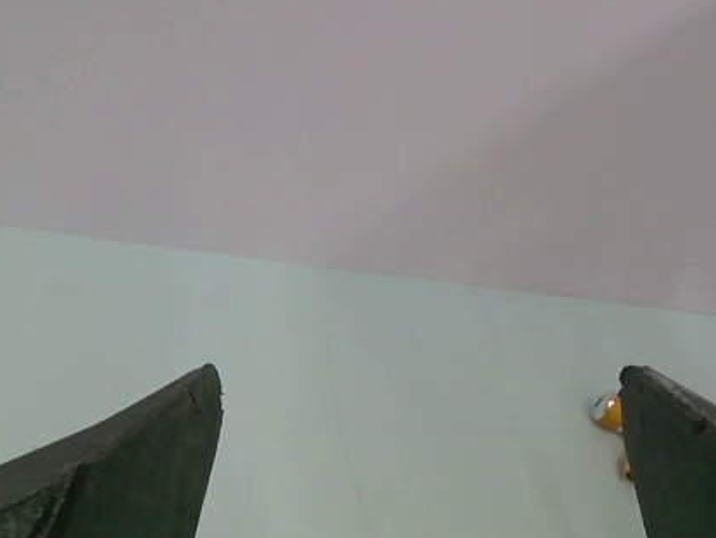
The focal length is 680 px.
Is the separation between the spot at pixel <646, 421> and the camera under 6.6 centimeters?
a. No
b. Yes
a
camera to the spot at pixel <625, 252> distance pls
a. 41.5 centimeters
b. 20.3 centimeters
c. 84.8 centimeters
c
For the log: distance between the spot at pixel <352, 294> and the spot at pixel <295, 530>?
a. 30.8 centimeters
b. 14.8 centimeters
a
